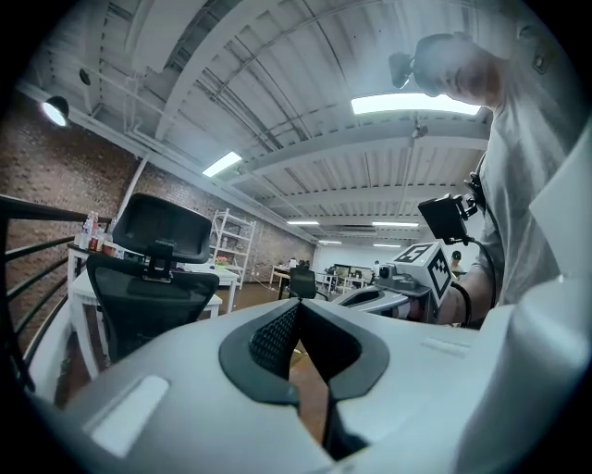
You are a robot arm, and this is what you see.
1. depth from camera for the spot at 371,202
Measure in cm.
Approx. 349.7 cm.
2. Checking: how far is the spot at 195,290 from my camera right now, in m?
Approx. 0.463 m.
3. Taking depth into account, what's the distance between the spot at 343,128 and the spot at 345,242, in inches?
Approx. 146.4 in.
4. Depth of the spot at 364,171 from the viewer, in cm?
Approx. 245.4 cm.
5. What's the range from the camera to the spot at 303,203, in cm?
Approx. 382.5 cm.
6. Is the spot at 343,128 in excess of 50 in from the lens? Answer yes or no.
Yes.
